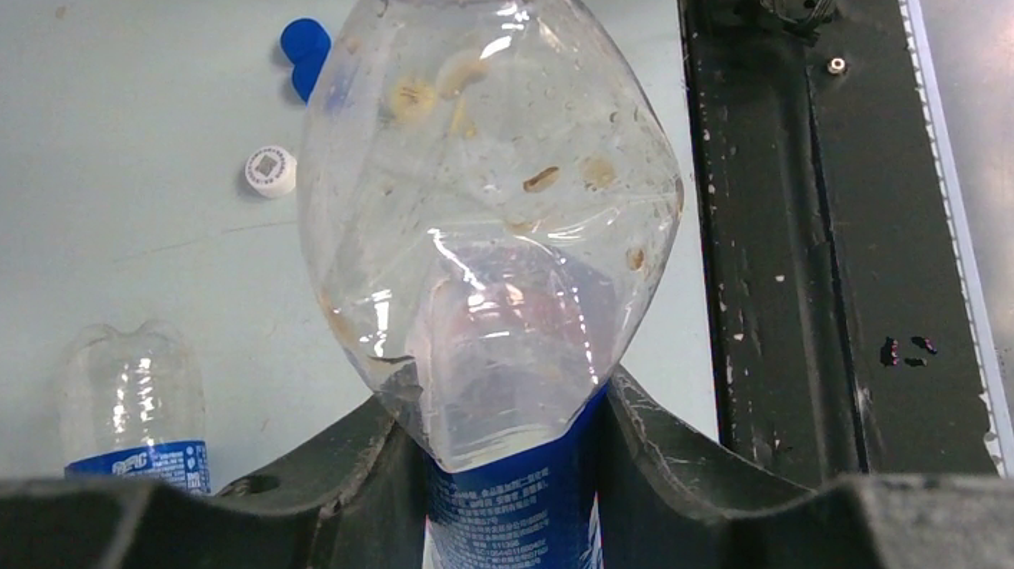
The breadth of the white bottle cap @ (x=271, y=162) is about thirty-one millimetres.
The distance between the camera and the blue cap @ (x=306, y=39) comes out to three hundred eighty-nine millimetres.
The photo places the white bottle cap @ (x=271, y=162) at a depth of three hundred sixty-nine millimetres.
